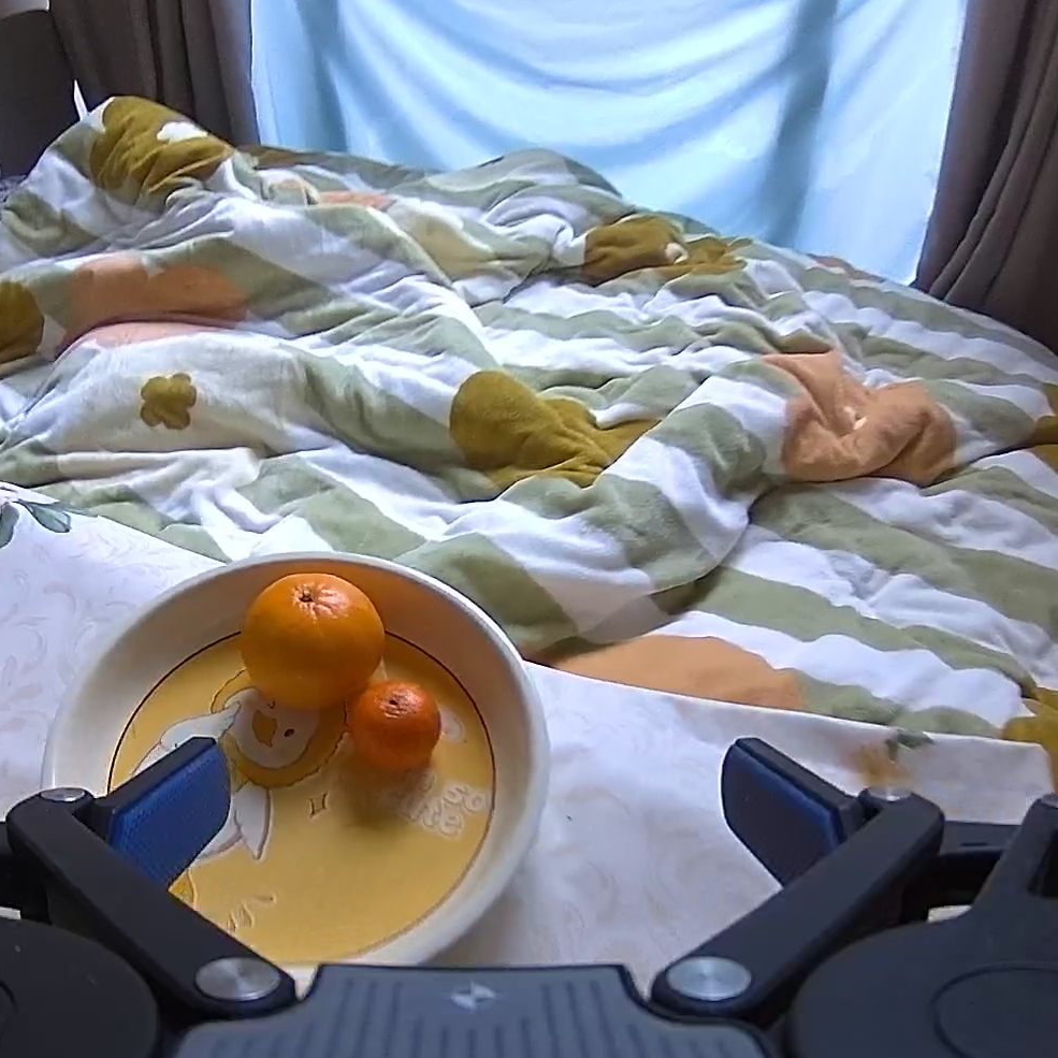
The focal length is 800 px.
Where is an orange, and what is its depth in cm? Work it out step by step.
Pixel: (312, 640)
Opposite edges: (244, 663), (378, 616)
Span in the image = √((378 - 244)² + (663 - 616)²) = 142 px
Real span ≈ 5.8 cm
Depth = focal length · real span / span in the image = 800 · 5.8 / 142 = 32.7 cm
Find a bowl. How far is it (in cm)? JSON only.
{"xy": [336, 859], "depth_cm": 28.1}
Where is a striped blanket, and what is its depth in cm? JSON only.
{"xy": [736, 470], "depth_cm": 66.8}
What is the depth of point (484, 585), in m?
0.55
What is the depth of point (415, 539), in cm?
66.0
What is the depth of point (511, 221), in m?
1.03
